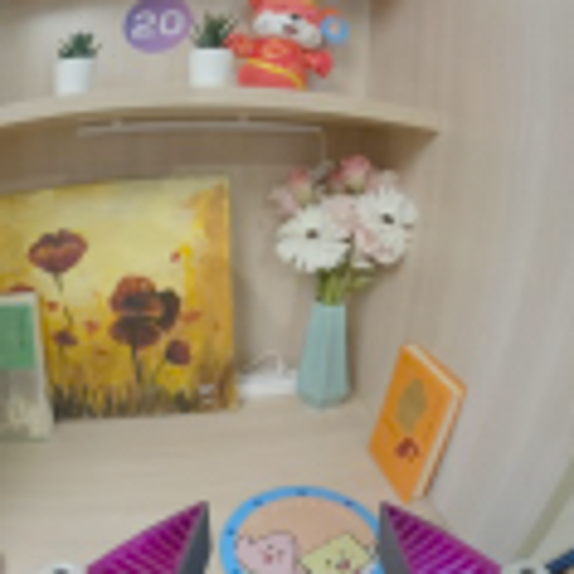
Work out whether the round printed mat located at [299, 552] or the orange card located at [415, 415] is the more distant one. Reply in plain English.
From the camera's viewpoint, the farther of the round printed mat located at [299, 552] and the orange card located at [415, 415] is the orange card.
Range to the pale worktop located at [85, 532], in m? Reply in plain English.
Seen from the camera, the pale worktop located at [85, 532] lies at a depth of 0.44m.
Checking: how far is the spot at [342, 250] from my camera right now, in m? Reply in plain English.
The spot at [342, 250] lies at roughly 0.62m from the camera.
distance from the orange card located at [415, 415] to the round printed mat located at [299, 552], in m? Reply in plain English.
A straight line from the orange card located at [415, 415] to the round printed mat located at [299, 552] would be 0.23m long.
